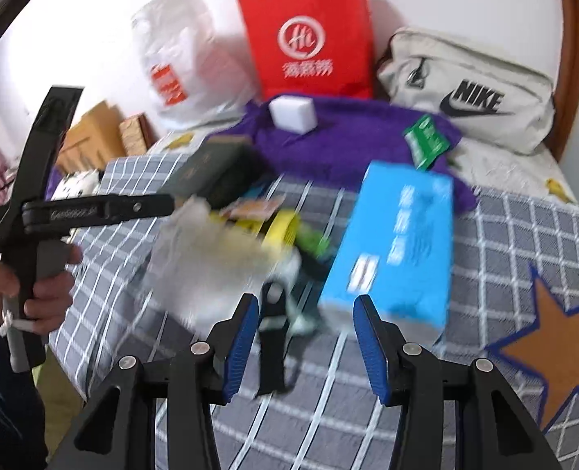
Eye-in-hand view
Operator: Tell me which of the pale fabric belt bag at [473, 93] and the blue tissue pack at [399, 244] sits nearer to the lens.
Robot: blue tissue pack
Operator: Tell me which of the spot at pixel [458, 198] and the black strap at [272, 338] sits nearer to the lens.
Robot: black strap at [272, 338]
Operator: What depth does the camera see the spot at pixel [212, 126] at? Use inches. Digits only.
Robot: 20
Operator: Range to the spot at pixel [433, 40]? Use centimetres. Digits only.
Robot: 28
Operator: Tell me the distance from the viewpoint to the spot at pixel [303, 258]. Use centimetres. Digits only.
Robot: 22
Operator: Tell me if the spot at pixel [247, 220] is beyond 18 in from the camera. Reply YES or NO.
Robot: NO
